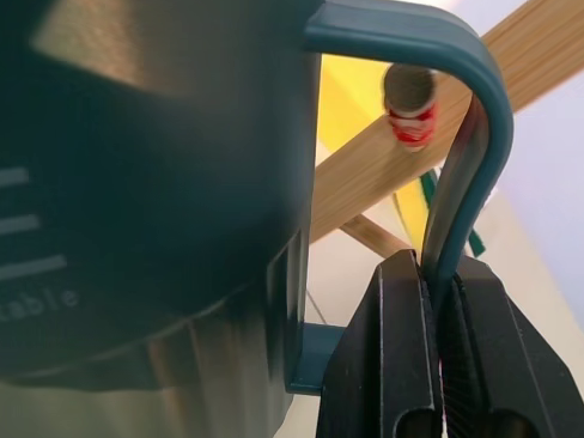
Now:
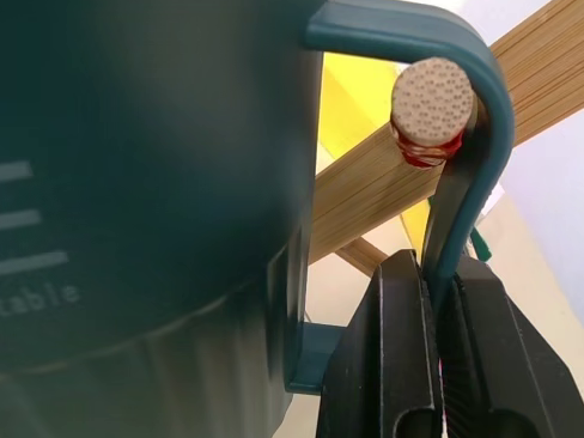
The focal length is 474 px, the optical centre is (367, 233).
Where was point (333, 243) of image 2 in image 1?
[333, 222]
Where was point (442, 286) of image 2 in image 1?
on the gripper
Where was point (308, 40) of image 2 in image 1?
on the gripper
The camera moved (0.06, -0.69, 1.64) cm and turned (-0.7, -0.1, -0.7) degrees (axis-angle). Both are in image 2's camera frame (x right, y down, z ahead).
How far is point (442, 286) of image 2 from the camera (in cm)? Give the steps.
In image 1: it moves with the camera, so can't triangulate
Depth by eye ≈ 7.9 cm
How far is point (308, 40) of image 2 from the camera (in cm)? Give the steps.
In image 1: it moves with the camera, so can't triangulate
Depth by eye ≈ 6.5 cm
